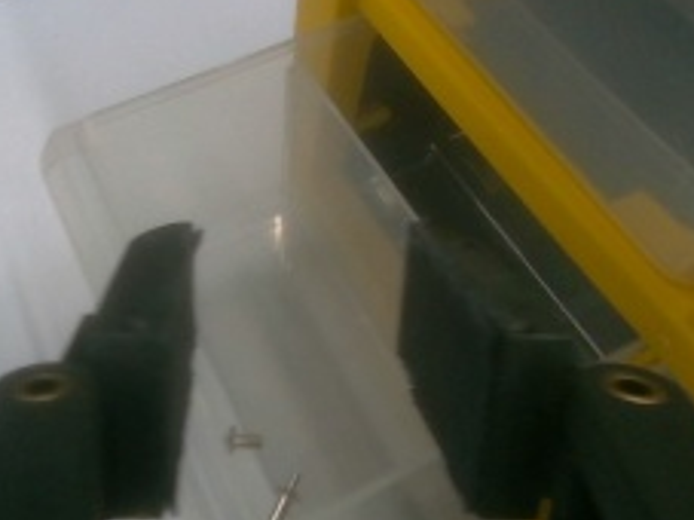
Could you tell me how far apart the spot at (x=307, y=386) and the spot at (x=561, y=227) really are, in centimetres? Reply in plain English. Between the spot at (x=307, y=386) and the spot at (x=561, y=227), the distance is 12.1 centimetres.
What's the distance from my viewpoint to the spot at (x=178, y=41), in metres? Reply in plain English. The spot at (x=178, y=41) sits 0.324 metres from the camera.
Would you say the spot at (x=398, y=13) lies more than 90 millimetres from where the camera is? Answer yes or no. yes
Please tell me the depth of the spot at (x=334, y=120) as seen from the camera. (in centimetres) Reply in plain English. The distance between the lens and the spot at (x=334, y=120) is 18.8 centimetres.
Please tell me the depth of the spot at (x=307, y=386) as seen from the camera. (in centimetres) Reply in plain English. The distance between the lens and the spot at (x=307, y=386) is 24.8 centimetres.
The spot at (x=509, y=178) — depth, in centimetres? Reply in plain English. The z-distance from the camera to the spot at (x=509, y=178) is 16.9 centimetres.
